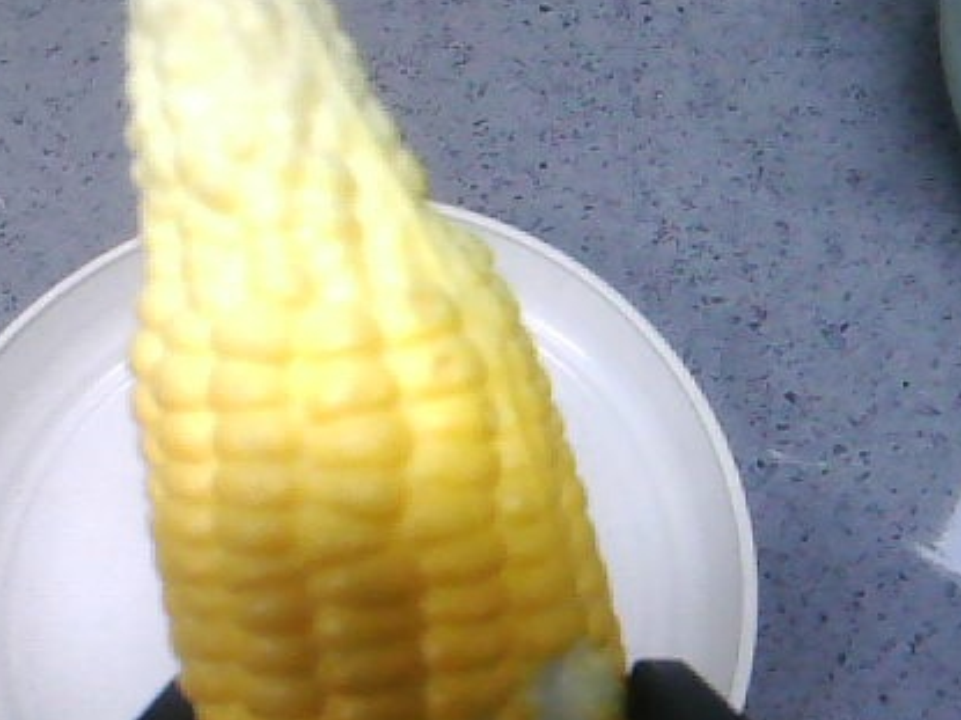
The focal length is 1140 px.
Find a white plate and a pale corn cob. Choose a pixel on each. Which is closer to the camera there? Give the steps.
White plate: at (15, 552), depth ≈ 26.8 cm
Pale corn cob: at (339, 482), depth ≈ 9.1 cm
Depths: 9.1 < 26.8
Closer to the camera: pale corn cob
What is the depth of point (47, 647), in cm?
26.1
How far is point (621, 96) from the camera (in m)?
0.329
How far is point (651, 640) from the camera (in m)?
0.252
